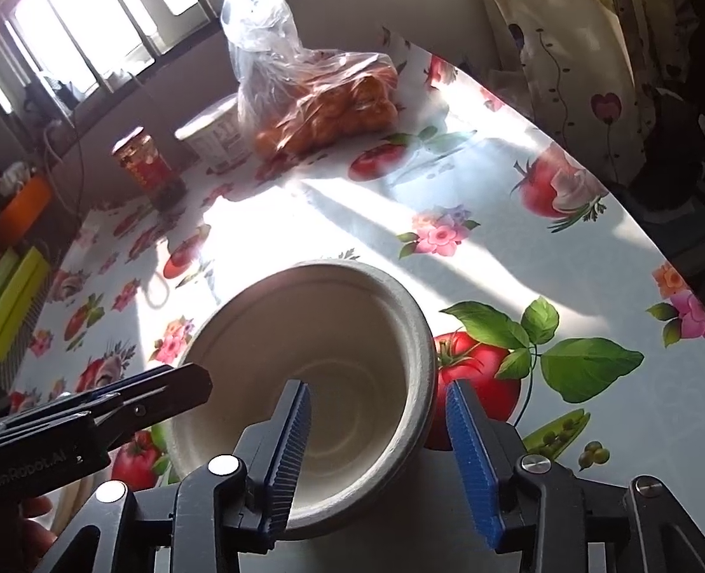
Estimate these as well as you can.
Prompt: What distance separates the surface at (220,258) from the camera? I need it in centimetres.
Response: Its depth is about 38.5 centimetres.

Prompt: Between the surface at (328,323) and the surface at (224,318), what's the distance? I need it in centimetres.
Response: Somewhere around 5.8 centimetres.

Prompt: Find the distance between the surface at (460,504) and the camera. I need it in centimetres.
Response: Roughly 15.0 centimetres from the viewpoint.

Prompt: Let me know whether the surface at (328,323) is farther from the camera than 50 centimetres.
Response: No.

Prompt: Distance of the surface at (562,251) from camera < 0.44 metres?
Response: Yes.

